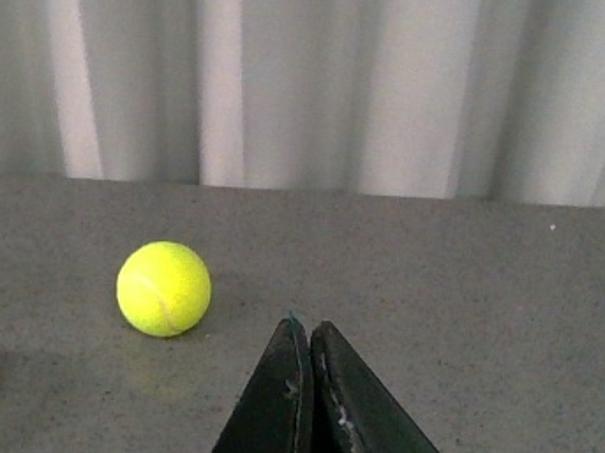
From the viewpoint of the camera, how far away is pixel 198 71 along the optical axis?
2.125 ft

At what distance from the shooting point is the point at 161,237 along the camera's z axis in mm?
622

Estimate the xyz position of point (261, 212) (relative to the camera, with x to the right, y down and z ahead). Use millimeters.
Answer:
(-40, -14, 668)

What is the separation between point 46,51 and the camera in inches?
24.90

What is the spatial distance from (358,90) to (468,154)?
131 mm

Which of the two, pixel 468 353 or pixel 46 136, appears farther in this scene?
pixel 46 136

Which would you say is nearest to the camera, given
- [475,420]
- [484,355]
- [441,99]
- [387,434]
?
[387,434]

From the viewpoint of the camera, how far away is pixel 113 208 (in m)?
0.656

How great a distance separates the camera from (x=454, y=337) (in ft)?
1.764

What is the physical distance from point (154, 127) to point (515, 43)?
35.4 centimetres

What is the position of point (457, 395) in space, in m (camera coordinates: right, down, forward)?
(0.102, 0.113, 0.489)

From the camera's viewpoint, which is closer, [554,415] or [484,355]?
[554,415]

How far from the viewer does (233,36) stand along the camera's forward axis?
606mm

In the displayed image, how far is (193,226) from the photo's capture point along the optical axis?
0.639 m

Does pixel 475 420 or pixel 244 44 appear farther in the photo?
pixel 244 44

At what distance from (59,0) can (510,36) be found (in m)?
0.411

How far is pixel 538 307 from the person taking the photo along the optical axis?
0.577 meters

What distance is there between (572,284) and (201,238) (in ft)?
1.030

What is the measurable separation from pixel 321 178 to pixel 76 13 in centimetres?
29.3

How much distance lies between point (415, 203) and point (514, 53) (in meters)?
0.169

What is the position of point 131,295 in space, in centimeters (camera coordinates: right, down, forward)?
(-11.9, 4.8, 48.4)

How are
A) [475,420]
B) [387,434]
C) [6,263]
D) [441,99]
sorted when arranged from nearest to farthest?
1. [387,434]
2. [475,420]
3. [6,263]
4. [441,99]

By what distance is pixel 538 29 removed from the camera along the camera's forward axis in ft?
2.161
